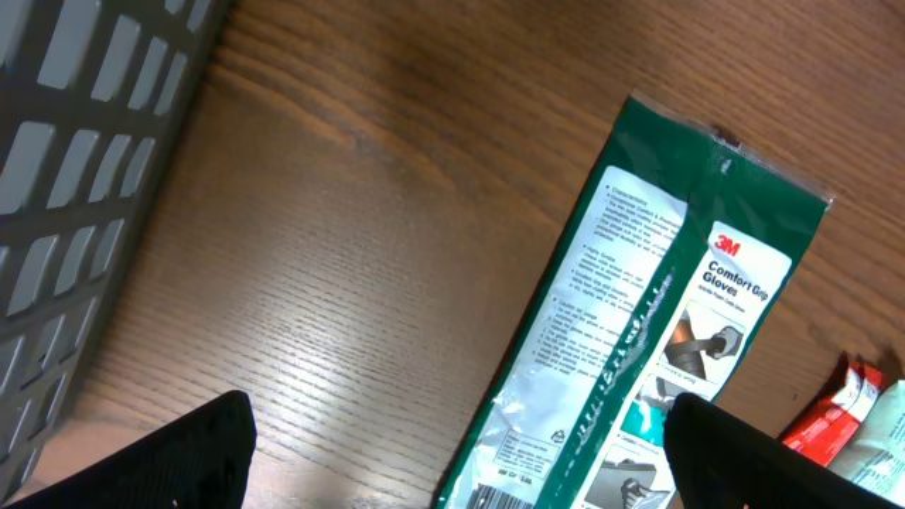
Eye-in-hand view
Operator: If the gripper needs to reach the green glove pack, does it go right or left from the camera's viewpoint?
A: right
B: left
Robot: A
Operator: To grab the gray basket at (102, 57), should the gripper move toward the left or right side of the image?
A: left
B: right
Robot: A
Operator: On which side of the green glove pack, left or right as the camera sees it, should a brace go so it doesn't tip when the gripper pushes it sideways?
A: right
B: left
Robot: A
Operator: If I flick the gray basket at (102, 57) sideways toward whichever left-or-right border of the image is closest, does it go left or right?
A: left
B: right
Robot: A
